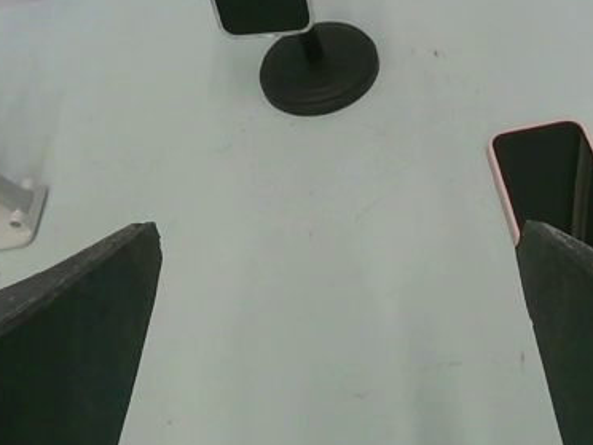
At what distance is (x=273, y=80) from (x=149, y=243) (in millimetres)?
435

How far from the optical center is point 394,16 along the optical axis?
1.917ft

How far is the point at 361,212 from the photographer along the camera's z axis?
18.63 inches

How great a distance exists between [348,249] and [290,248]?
0.044 metres

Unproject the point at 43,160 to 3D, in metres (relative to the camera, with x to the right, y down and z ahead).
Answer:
(-0.237, -0.059, 0.599)

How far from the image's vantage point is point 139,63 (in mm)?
645

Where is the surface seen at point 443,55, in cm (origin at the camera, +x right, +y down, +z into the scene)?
(13.2, -15.0, 54.0)

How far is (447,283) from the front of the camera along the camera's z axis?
0.424m

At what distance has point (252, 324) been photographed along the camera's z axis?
1.467 feet

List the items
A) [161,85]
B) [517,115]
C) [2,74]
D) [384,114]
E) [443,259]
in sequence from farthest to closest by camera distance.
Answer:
[2,74]
[161,85]
[384,114]
[517,115]
[443,259]

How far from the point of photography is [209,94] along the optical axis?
59.1 cm

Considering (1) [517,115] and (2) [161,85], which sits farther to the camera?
(2) [161,85]

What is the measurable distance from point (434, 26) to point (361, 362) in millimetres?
325

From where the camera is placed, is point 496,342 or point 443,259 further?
point 443,259

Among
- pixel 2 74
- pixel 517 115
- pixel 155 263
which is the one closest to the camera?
pixel 155 263

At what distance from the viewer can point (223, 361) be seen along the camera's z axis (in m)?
0.438

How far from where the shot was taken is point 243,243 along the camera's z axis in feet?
1.595

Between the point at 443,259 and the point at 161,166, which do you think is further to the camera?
the point at 161,166

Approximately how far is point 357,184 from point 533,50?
0.652 ft

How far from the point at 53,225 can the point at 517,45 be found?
431 mm

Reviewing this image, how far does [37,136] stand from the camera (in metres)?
0.621

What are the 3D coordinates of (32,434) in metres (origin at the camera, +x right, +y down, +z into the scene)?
(-0.038, 0.031, 0.097)

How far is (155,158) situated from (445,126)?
25.5 cm
